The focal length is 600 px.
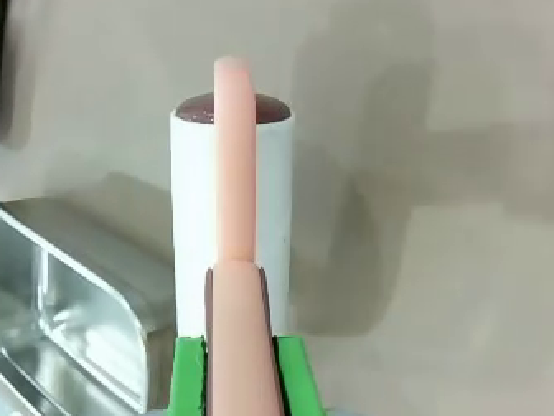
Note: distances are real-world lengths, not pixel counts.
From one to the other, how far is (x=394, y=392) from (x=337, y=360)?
31 mm

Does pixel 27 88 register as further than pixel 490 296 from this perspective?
Yes

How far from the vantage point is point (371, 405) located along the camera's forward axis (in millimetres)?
255

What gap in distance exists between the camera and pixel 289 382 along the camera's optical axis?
0.129 metres

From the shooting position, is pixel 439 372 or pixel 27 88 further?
pixel 27 88

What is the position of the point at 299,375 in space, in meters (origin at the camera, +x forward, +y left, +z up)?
(0.130, -0.005, -0.037)

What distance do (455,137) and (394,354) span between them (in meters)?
0.094

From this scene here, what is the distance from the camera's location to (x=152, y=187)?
32.0 cm

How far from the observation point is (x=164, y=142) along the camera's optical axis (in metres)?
0.309

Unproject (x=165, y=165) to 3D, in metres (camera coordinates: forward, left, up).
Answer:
(0.311, 0.059, 0.022)

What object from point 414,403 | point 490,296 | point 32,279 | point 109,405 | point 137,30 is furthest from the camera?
point 32,279

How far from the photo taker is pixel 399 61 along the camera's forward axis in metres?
0.223

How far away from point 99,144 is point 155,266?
0.282 feet

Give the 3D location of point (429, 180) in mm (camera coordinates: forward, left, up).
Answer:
(223, -58, 11)

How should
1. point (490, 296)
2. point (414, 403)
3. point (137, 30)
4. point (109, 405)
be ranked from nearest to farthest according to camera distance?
point (490, 296) → point (414, 403) → point (137, 30) → point (109, 405)

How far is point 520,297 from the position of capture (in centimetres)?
20.7

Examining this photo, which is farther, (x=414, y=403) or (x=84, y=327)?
(x=84, y=327)

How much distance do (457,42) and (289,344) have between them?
0.428 ft

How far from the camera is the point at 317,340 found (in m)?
0.268

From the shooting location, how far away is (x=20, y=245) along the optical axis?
0.386 meters

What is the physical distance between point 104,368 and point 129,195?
0.128 metres

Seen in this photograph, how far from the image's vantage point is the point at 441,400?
0.764ft

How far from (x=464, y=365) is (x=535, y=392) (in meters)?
0.031
